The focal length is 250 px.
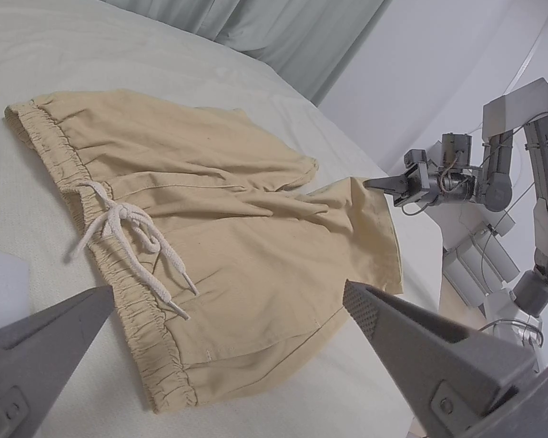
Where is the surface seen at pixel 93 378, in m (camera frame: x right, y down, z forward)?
(-0.104, 0.107, 0.119)

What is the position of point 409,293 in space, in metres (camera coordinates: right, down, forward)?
(0.268, 0.154, 0.473)

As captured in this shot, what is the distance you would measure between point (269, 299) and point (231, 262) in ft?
0.17

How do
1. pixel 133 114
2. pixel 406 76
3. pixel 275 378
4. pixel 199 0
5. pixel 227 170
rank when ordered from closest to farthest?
pixel 275 378 → pixel 133 114 → pixel 227 170 → pixel 199 0 → pixel 406 76

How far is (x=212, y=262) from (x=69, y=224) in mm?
132

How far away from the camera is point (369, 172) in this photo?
0.91 meters

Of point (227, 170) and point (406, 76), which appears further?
point (406, 76)

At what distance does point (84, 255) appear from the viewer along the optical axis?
0.521ft

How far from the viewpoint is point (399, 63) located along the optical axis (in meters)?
1.78

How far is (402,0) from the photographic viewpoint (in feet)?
4.92

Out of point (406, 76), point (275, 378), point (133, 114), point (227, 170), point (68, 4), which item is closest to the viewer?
point (275, 378)

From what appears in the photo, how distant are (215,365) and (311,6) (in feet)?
6.05

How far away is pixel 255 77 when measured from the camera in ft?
3.10

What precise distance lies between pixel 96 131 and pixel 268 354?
0.829 ft

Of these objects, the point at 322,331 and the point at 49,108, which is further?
the point at 322,331

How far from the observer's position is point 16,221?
0.422ft

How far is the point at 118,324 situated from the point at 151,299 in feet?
0.10

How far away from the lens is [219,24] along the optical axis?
3.338ft

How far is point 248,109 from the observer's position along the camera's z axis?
58.7 centimetres

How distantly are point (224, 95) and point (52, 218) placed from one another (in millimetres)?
513

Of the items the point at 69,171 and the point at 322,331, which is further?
the point at 322,331

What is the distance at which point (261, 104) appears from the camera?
2.260 ft

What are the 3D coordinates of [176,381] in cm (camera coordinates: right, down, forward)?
(-5.8, 11.0, 14.4)
